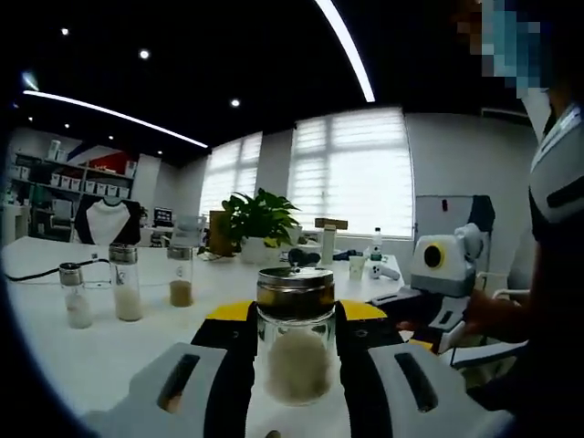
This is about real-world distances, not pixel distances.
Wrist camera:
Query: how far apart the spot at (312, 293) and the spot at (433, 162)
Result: 236.3 centimetres.
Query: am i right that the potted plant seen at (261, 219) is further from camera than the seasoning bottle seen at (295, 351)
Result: Yes.
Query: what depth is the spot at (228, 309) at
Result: 9.2 centimetres.
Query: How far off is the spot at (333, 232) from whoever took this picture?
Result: 105.7 centimetres.
